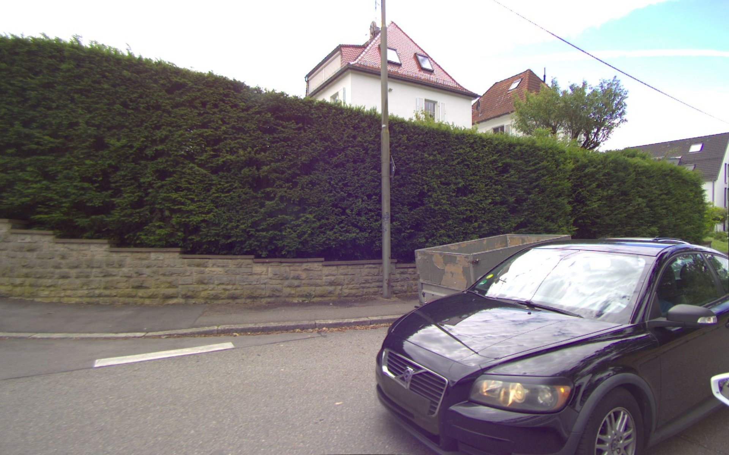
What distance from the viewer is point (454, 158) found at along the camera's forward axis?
344 inches

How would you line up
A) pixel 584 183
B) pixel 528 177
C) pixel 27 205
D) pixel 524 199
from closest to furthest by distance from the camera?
1. pixel 27 205
2. pixel 528 177
3. pixel 524 199
4. pixel 584 183

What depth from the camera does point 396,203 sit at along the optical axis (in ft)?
26.6

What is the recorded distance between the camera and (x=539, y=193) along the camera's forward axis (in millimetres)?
10207

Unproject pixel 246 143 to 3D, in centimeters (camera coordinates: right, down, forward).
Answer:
(-218, -151, 672)

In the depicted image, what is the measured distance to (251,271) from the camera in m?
6.96

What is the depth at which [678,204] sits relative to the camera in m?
14.8

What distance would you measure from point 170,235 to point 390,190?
436 centimetres

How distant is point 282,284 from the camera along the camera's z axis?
7.17 m

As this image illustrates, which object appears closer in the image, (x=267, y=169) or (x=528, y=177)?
(x=267, y=169)

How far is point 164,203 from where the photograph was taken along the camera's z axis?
6.61 metres

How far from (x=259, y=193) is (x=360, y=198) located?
6.67ft

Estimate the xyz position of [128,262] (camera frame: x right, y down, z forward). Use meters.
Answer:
(-4.20, 0.55, 6.57)

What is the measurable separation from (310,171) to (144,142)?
309 centimetres

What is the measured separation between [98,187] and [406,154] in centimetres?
609

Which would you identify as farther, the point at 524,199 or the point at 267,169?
the point at 524,199

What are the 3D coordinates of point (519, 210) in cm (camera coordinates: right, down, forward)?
(402, -50, 990)

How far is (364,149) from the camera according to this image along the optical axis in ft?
25.4

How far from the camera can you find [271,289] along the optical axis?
278 inches

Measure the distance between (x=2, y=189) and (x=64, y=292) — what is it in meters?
2.61

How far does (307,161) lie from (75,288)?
466cm

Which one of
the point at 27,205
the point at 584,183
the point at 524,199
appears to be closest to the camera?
the point at 27,205

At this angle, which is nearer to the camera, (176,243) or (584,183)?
(176,243)
